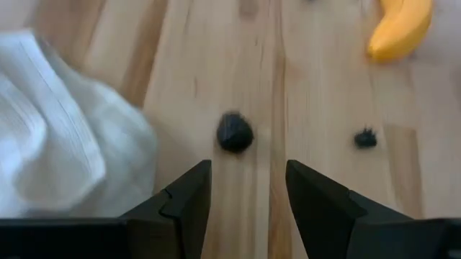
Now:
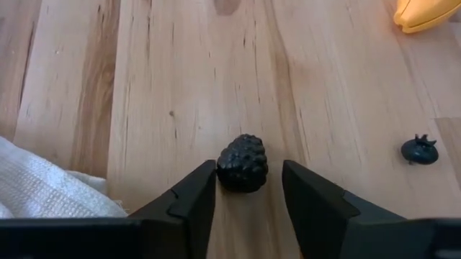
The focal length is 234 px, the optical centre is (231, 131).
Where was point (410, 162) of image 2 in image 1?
[358, 147]
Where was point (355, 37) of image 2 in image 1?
[337, 56]
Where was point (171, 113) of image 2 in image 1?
[194, 81]
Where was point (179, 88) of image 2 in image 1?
[203, 65]
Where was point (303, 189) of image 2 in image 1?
on the gripper
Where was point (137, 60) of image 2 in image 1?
[175, 40]
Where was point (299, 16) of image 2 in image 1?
[299, 33]
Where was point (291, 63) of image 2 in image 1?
[287, 65]
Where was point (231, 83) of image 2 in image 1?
[241, 70]
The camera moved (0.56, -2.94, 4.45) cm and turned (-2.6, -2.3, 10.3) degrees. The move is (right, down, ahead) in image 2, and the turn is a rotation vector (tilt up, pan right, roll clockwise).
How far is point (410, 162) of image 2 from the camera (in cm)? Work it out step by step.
Same point in image 1: (358, 147)
Lens distortion: small
Without the rotation = (358, 147) rotated by (2.6, 2.3, -10.3) degrees = (370, 112)
Shift in y = 112 - 162 = -50 px
Pixels from centre = 112 - 131 = -19 px
Depth = (focal length * move down - pixels from centre * move ahead) / shift = (234 * (-2.94) - (-19) * 4.45) / (-50) = (-687.96 - (-84.55)) / (-50) = -603.41 / (-50) = 12.1 cm
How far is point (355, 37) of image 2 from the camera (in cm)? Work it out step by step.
Same point in image 1: (337, 56)
Lens distortion: small
Without the rotation = (337, 56) rotated by (2.6, 2.3, -10.3) degrees = (334, 23)
Shift in x = 334 - 355 = -21 px
Pixels from centre = 334 - 231 = 103 px
Depth = (focal length * move right - pixels from centre * move ahead) / shift = (234 * 0.56 - 103 * 4.45) / (-21) = (131.04 - 458.35) / (-21) = -327.31 / (-21) = 15.6 cm
